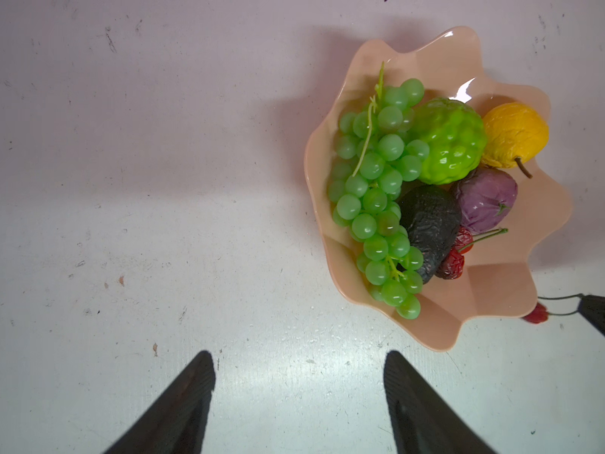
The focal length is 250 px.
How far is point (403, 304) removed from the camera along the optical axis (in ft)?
0.66

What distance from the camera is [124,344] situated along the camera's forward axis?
0.717 feet

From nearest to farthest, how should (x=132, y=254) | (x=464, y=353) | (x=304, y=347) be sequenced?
(x=132, y=254) → (x=304, y=347) → (x=464, y=353)

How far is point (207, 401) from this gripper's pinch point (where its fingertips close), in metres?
0.03

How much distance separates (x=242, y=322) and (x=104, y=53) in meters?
0.26

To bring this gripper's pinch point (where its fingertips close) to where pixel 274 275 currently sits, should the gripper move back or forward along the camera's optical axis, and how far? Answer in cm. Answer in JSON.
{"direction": "forward", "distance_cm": 15.3}

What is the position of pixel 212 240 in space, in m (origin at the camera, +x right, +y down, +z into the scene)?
(-0.084, 0.011, 0.236)

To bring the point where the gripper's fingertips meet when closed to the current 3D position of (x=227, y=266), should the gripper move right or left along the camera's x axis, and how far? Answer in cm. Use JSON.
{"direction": "left", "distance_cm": 6.8}

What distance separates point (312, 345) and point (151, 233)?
182 mm

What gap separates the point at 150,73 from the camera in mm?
226

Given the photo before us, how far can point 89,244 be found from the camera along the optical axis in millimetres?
214

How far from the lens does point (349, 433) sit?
261 mm

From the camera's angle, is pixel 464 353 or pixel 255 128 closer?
pixel 255 128

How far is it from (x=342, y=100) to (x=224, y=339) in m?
0.23

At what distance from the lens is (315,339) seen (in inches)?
10.06

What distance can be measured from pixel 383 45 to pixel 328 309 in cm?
22.9

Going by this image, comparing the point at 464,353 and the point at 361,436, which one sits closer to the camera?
the point at 361,436

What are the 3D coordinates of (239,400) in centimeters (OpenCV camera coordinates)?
(-5.9, 15.2, 23.9)

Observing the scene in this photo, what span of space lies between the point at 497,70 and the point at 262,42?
0.928ft

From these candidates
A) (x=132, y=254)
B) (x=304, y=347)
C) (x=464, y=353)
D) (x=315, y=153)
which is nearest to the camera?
(x=315, y=153)

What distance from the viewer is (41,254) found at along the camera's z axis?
0.21 metres

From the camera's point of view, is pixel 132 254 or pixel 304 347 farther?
pixel 304 347

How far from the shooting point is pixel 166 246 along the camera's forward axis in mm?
227

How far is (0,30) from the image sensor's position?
0.663ft

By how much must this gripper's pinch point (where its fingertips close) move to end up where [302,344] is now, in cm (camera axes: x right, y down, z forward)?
(0.2, 5.9, 15.8)

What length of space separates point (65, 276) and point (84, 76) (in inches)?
6.35

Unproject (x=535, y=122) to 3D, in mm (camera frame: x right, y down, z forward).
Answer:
(194, -82, 215)
